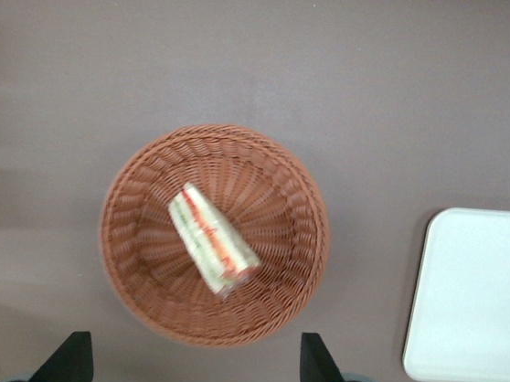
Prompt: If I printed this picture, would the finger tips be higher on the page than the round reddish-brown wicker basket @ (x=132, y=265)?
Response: No.

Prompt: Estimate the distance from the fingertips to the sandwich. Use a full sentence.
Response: Measured at the fingertips, my distance to the sandwich is 24.5 cm.

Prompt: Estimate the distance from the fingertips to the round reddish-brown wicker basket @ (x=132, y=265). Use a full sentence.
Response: Measured at the fingertips, my distance to the round reddish-brown wicker basket is 34.6 cm.

